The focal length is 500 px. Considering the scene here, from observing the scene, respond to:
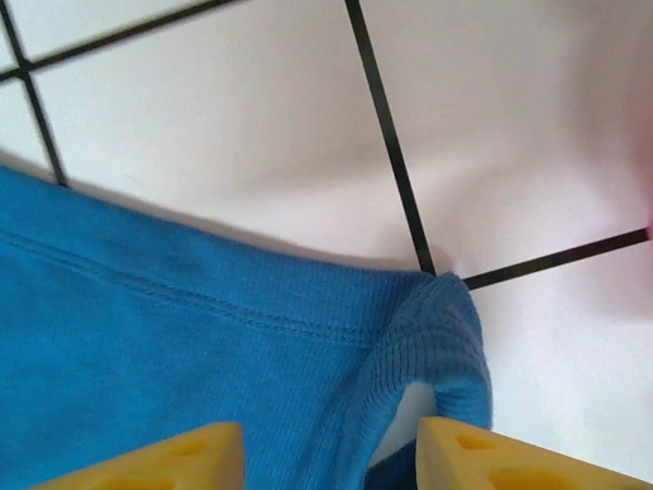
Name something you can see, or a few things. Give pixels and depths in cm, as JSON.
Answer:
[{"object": "strap", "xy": [444, 333], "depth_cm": 13.0}]

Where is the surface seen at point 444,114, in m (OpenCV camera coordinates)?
(0.034, -0.038, 0.146)

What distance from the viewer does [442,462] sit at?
0.073 meters

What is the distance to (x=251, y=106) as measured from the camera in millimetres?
149

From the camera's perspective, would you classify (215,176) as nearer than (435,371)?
No

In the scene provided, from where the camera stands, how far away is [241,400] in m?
0.154

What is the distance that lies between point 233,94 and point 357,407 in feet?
0.319

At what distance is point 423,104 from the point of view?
0.147 metres

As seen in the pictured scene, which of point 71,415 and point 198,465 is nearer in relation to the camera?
point 198,465

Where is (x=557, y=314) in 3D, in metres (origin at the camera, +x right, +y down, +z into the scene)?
(0.069, 0.021, 0.149)

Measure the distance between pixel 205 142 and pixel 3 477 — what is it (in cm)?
12.9

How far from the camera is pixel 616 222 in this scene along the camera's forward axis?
0.481 ft

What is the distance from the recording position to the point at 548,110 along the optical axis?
0.145 metres

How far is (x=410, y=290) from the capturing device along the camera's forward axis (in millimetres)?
148

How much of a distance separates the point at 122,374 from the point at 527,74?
0.152 m

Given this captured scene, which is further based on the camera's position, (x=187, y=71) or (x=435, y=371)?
(x=187, y=71)

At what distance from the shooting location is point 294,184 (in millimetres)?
150

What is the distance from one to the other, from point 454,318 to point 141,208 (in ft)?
0.322
